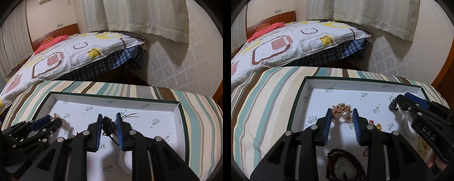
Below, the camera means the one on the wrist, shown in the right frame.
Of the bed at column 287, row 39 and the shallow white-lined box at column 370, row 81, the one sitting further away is the bed.
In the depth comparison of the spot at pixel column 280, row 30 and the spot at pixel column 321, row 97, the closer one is the spot at pixel column 321, row 97.
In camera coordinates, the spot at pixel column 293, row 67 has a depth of 25.5 cm.
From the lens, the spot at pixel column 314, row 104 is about 15.7 cm away.
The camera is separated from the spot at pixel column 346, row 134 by 12.6 cm.
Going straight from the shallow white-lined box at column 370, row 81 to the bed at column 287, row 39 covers 50.6 cm.
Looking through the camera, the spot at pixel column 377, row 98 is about 17.9 cm away.
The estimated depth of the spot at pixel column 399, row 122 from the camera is 14.3 cm.
